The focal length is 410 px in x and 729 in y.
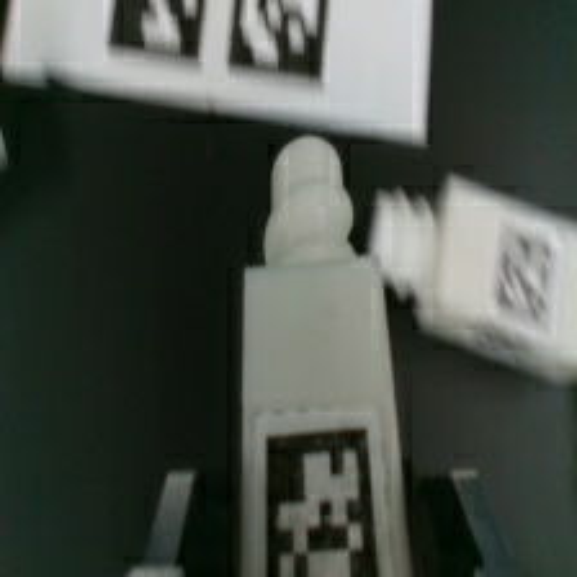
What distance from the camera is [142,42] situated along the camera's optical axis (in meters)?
0.203

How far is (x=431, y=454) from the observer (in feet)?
0.576

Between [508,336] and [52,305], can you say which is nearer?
[508,336]

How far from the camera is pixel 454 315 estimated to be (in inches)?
6.25

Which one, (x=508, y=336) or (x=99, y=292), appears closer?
(x=508, y=336)

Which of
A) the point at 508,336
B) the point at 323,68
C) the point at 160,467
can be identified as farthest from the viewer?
the point at 323,68

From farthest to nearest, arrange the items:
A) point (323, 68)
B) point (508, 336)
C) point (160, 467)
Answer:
point (323, 68), point (160, 467), point (508, 336)

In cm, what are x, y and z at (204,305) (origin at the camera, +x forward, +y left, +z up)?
(18.6, 4.0, -0.5)

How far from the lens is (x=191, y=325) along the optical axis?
185mm

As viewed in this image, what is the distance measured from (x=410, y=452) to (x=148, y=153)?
0.144m

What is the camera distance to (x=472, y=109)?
19.6cm

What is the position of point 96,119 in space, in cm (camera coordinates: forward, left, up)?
(19.8, 9.5, 4.5)

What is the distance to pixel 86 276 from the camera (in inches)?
7.42

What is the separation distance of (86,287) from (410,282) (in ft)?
0.473

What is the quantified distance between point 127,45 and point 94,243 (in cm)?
5.8

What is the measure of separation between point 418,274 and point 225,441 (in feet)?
0.298

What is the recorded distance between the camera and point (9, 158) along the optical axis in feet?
0.645

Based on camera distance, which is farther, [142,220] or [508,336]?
[142,220]

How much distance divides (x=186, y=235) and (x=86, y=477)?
0.241 ft

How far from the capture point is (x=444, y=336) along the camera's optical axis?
18.2cm

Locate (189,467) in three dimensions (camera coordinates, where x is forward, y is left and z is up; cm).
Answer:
(17.7, 4.5, -4.5)

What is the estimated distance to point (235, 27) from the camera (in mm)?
203

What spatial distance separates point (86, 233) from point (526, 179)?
0.676ft
